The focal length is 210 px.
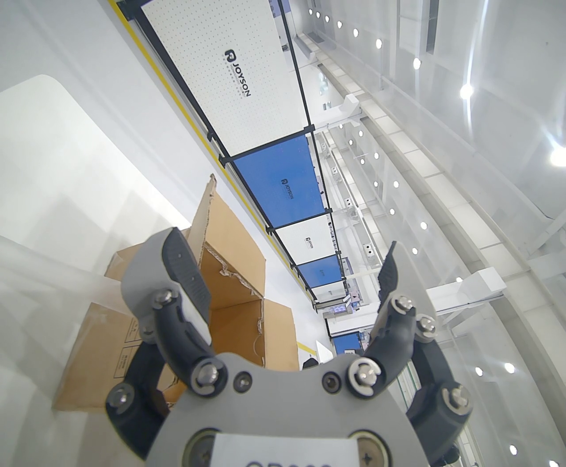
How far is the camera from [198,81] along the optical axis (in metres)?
1.876

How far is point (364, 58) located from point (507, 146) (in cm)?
744.6

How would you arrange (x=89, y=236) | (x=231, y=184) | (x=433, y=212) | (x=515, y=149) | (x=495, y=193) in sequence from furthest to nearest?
(x=433, y=212) → (x=495, y=193) → (x=515, y=149) → (x=231, y=184) → (x=89, y=236)

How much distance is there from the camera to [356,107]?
9206mm

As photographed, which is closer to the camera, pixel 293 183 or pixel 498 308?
pixel 293 183

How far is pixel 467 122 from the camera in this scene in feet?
20.560

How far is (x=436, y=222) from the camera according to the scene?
7656 millimetres

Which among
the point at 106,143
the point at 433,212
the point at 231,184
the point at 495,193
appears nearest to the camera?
the point at 106,143

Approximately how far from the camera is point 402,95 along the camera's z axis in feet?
27.093

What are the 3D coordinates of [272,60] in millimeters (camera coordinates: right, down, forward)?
(-151, -1552, 1829)

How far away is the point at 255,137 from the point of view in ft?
7.785

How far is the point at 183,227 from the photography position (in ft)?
1.900

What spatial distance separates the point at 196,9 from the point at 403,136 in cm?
927.4

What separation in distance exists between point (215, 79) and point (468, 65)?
7.863 meters

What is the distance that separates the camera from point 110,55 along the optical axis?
1208 millimetres

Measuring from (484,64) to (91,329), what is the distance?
8938mm

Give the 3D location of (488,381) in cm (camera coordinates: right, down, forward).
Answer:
(665.6, 493.8, 633.0)

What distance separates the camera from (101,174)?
37.9 centimetres

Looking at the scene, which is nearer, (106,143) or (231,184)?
(106,143)

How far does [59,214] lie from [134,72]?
1.741 m

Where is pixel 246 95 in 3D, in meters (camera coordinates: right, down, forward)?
(-0.420, -1.355, 2.031)

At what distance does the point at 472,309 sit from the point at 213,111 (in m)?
9.244
